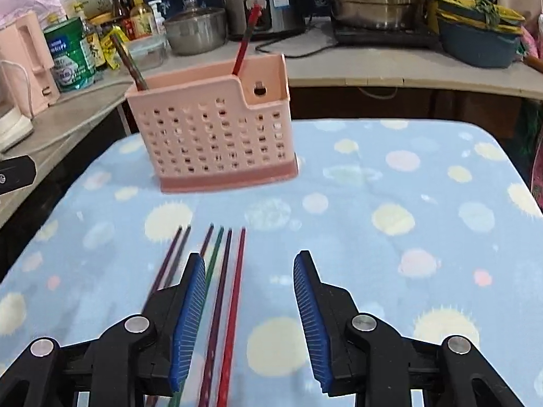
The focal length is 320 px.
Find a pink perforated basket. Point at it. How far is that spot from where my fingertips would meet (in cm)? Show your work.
Where the fingertips would meet: pixel (252, 272), depth ≈ 12.9 cm
Pink perforated basket: pixel (216, 141), depth ≈ 37.2 cm
Forward = object depth - fingertip depth = 37.2 - 12.9 = 24.3 cm
Right of the fingertips ≈ -3.9 cm
Down from the fingertips ≈ -8.5 cm
Distance = sqrt(forward^2 + right^2 + down^2) = sqrt(24.3^2 + (-3.9)^2 + (-8.5)^2) = 26.0 cm
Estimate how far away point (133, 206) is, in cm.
41.2
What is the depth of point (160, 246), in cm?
34.6
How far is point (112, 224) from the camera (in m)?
0.388
